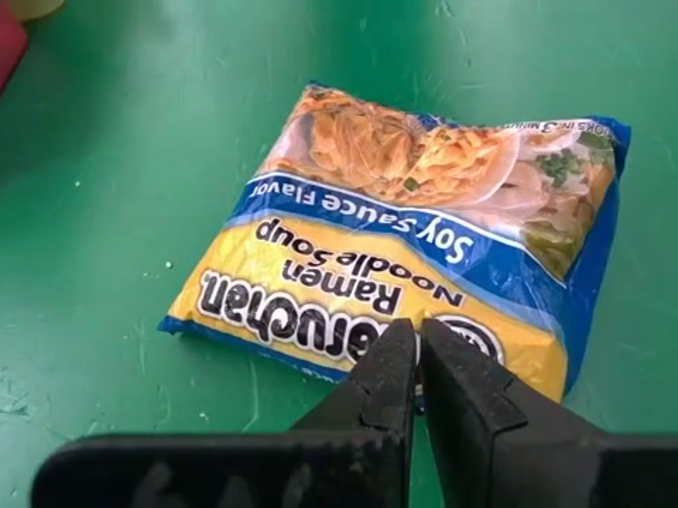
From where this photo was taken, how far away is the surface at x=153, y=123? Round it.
26 cm.
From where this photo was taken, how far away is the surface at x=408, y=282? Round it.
13 cm.
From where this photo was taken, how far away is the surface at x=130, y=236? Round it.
22 cm.
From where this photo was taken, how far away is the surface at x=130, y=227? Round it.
22 cm.
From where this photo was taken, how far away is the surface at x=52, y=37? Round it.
34 cm.
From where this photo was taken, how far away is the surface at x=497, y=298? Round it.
12 cm.
